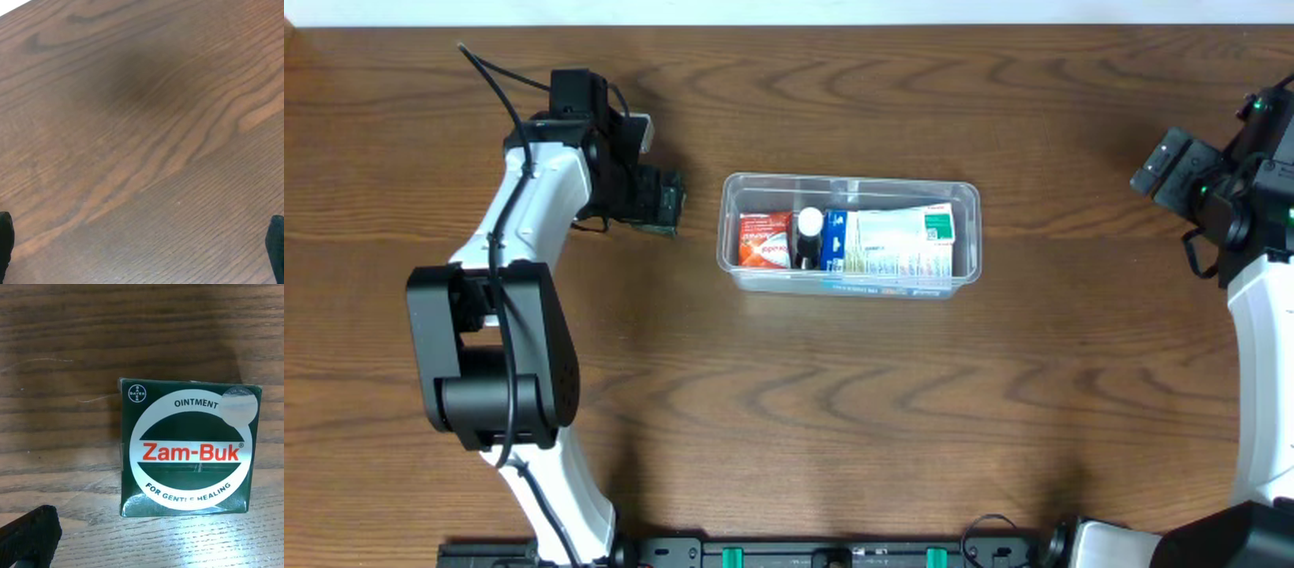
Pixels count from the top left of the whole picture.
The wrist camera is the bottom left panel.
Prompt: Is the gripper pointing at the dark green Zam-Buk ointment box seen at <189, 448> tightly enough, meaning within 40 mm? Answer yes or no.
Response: Yes

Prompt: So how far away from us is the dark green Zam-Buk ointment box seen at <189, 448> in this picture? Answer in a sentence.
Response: The depth of the dark green Zam-Buk ointment box seen at <189, 448> is 112 mm.

